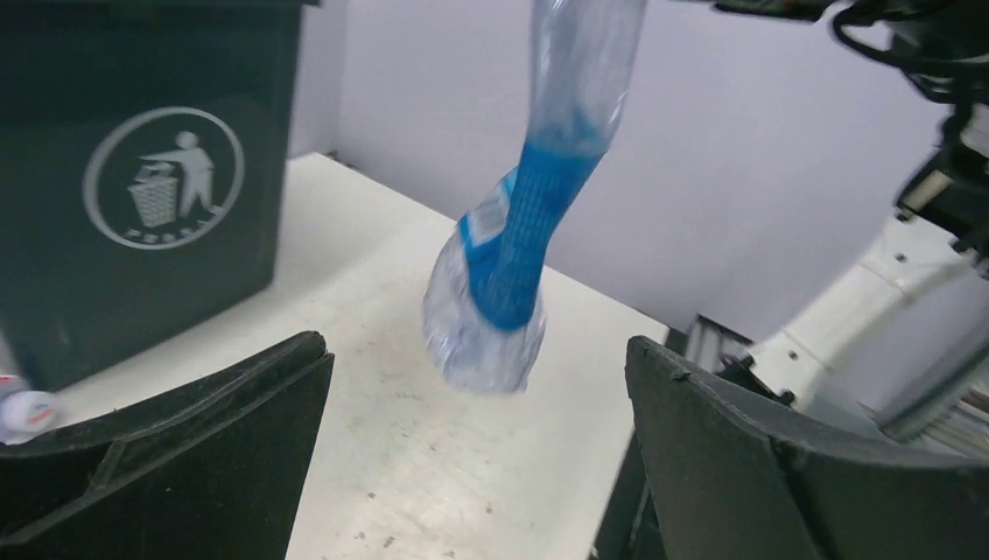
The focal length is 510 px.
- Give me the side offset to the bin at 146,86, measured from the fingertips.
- left: 24.6 cm
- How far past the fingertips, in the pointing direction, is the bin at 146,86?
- 25.3 cm
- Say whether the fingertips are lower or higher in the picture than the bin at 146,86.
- lower
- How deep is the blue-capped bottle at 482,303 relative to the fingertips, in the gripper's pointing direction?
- 2.8 cm
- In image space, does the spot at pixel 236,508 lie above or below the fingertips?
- below
